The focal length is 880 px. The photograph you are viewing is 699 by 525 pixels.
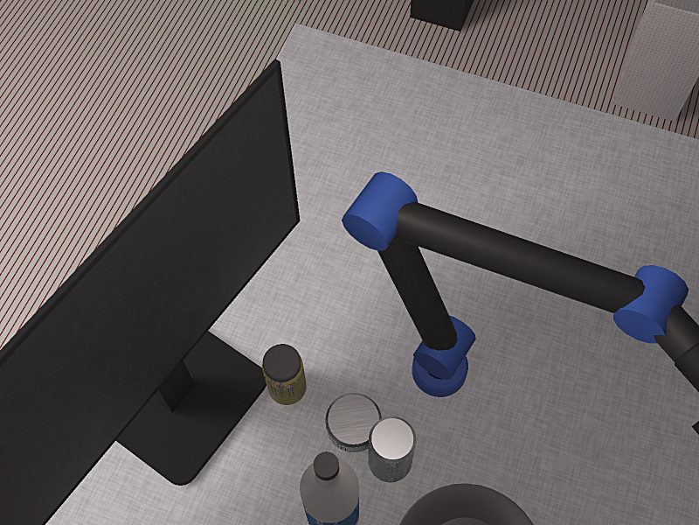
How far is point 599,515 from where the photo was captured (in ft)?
4.216

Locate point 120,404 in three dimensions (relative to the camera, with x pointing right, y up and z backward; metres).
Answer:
(-0.300, -0.185, -1.149)

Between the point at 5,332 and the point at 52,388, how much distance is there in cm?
143.4

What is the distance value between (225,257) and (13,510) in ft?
1.333

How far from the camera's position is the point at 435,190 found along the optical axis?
154.2 cm

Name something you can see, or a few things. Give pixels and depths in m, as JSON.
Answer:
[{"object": "bottle", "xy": [330, 492], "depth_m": 1.074}, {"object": "jar", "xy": [284, 374], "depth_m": 1.267}, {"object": "can", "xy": [351, 421], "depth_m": 1.318}]

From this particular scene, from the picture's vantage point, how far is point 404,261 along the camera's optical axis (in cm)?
110.8

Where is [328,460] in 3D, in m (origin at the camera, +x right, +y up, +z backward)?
(-0.024, -0.230, -1.023)

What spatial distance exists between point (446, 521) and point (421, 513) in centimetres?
3.8

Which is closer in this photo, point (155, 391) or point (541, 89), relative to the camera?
point (155, 391)

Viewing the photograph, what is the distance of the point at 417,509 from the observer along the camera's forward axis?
127.8 centimetres

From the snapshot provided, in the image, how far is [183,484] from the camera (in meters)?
1.307

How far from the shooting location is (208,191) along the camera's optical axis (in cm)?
104.1

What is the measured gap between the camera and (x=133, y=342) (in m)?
1.085

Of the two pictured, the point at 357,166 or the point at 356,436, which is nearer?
the point at 356,436

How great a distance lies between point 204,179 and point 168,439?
19.47 inches

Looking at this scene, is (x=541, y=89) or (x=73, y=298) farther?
(x=541, y=89)

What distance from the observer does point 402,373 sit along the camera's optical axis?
4.557ft
